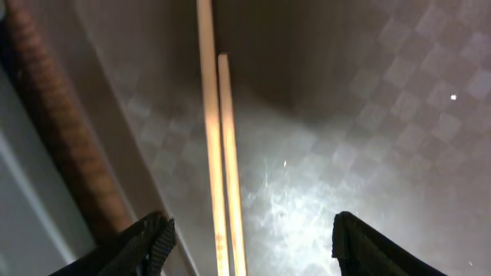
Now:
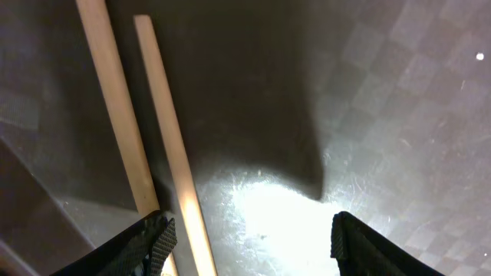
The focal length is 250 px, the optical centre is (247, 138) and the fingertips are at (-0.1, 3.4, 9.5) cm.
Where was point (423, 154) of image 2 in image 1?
[411, 165]
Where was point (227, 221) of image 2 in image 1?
[258, 198]
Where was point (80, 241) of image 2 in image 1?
[156, 196]
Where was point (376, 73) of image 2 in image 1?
[374, 101]
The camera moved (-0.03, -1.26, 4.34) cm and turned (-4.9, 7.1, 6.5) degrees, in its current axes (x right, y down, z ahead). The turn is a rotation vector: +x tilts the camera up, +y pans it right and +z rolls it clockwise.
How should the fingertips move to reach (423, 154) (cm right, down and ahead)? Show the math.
Match in image 1: (411, 165)
Lens distortion: small
With the camera's turn undone = (411, 165) rotated by (4.9, -7.1, -6.5) degrees = (370, 127)
Disparity in x = 370 − 423 = -53 px
Pixels from centre = 370 − 247 = 123 px
Depth = (focal length × move right − pixels from centre × move ahead) ÷ disparity = (250 × (-0.03) − 123 × 4.34) ÷ (-53) = (-7.5 − 533.82) ÷ (-53) = -541.32 ÷ (-53) = 10.2 cm
Right of the camera = (x − centre x) × depth ÷ focal length = (423 − 247) × 10.2 ÷ 250 = 7.2 cm
Down from the camera = (y − centre y) × depth ÷ focal length = (154 − 138) × 10.2 ÷ 250 = 0.7 cm
From the fingertips = (right, down, depth) − fingertips = (7.2, 0.7, 10.2) − (-0.1, 3.4, 9.5) = (7.3, -2.7, 0.7) cm
Would the fingertips close on that exact spot? no
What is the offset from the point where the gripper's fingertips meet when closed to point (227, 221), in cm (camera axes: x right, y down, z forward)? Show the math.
Match in image 1: (258, 198)
Lens distortion: small
With the camera's turn undone = (258, 198) rotated by (4.9, -7.1, -6.5) degrees = (233, 176)
Disparity in y = 176 − 221 = -45 px
Pixels from centre = 176 − 138 = 38 px
Depth = (focal length × move down − pixels from centre × move ahead) ÷ disparity = (250 × (-1.26) − 38 × 4.34) ÷ (-45) = (-315 − 164.92) ÷ (-45) = -479.92 ÷ (-45) = 10.7 cm
Right of the camera = (x − centre x) × depth ÷ focal length = (227 − 247) × 10.7 ÷ 250 = -0.9 cm
Down from the camera = (y − centre y) × depth ÷ focal length = (221 − 138) × 10.7 ÷ 250 = 3.6 cm
From the fingertips = (right, down, depth) − fingertips = (-0.9, 3.6, 10.7) − (-0.1, 3.4, 9.5) = (-0.8, 0.2, 1.2) cm
Would the fingertips close on that exact spot? maybe
